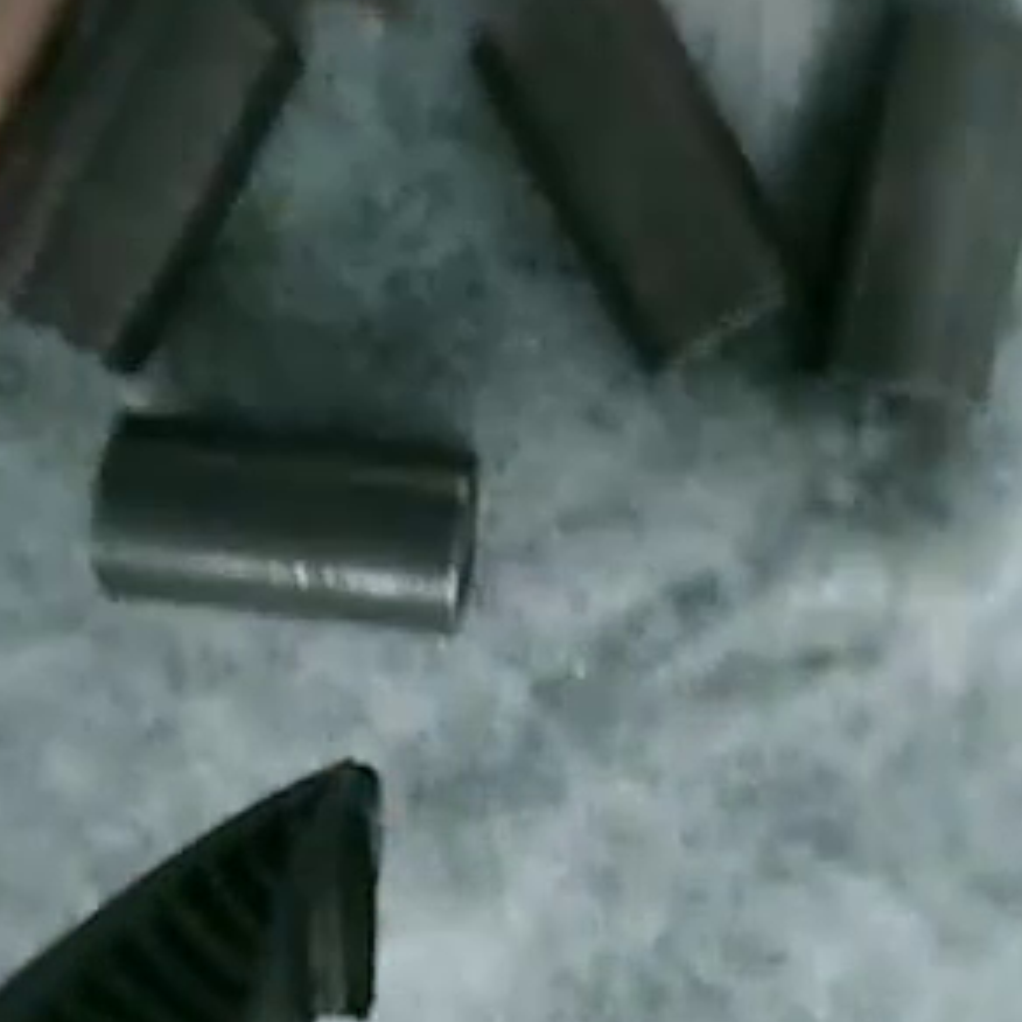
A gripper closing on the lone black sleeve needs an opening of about 2cm.
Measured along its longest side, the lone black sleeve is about 3cm.
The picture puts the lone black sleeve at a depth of 14cm.
